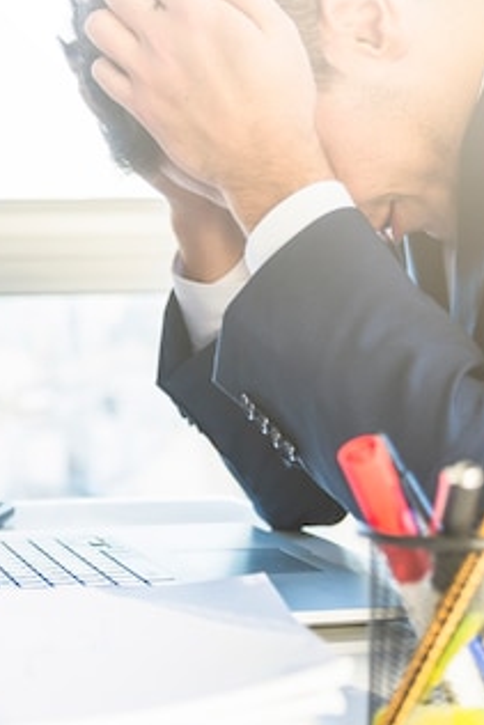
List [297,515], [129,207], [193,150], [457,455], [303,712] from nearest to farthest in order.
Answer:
1. [303,712]
2. [457,455]
3. [193,150]
4. [297,515]
5. [129,207]

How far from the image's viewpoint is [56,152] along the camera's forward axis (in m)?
2.08

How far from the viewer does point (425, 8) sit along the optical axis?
1.39m

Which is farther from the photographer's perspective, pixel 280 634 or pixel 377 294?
pixel 377 294

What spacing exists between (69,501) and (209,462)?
1.67 ft

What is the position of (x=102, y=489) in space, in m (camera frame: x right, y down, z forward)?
(-0.17, 0.16, 2.18)

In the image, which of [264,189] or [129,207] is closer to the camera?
[264,189]

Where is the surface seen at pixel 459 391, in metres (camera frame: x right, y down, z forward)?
(0.13, 0.02, 1.08)

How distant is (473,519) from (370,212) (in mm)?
778

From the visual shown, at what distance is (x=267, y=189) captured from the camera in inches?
47.4

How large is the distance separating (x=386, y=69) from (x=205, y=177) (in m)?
0.20

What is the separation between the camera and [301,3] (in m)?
1.32

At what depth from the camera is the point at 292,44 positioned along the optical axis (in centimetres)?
125

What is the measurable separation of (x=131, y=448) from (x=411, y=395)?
115cm

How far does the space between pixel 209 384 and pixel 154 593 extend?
0.63 meters

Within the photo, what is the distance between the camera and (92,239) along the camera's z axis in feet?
6.92

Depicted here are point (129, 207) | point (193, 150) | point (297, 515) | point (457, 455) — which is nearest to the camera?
point (457, 455)

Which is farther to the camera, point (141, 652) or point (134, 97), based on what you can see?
point (134, 97)

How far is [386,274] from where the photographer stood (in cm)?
108

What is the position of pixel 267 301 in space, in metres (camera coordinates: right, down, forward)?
(0.02, -0.04, 1.09)

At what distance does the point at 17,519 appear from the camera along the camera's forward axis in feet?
5.28

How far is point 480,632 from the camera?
671mm
